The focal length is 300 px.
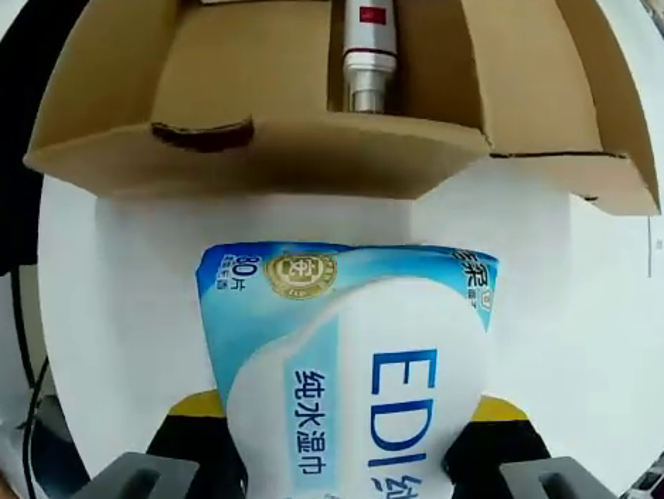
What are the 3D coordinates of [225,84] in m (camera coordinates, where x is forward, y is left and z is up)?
(0.149, 0.063, 0.098)

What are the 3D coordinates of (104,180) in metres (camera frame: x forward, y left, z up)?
(0.094, 0.093, 0.029)

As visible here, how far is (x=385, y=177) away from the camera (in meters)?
0.11

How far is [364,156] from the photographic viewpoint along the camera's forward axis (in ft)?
0.28

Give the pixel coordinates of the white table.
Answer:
(610, 326)

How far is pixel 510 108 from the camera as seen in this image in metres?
0.07

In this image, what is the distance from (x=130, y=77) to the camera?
0.375 feet

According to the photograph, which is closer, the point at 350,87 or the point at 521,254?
the point at 350,87

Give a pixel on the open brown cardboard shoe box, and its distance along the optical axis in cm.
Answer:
(286, 128), 6.6 cm

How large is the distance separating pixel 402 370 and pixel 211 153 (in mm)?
79

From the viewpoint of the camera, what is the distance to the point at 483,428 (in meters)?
0.07

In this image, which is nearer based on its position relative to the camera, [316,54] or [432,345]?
[432,345]

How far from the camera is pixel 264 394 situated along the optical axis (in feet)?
0.21

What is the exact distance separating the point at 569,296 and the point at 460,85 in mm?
186

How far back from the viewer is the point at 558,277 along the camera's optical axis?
0.17m

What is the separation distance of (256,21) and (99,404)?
0.922 ft

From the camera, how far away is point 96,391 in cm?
14.1

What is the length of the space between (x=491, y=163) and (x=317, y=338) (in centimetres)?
16.1

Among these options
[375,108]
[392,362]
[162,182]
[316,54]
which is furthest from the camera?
[316,54]
